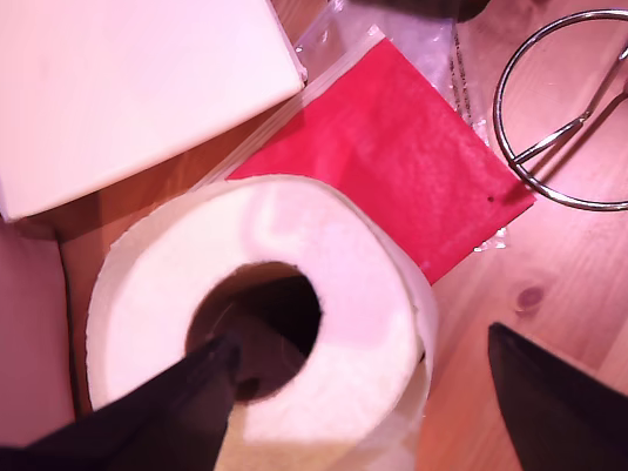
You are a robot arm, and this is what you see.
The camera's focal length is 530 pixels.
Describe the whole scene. A roll of toilet paper stands on a wooden surface, with the gripper's dark fingers showing at the bottom of the view. Behind it are a flat red item with clear plastic around it and a white box-like object, and a metal wire ring is off to the right. The lighting gives everything a pinkish tint.
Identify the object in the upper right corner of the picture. It is a shiny metal wire ring with thin wires joined inside it.
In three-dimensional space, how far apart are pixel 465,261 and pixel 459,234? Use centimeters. 1.9 centimetres or so.
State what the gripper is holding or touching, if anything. The gripper's dark fingers are open and don't appear to be holding anything.
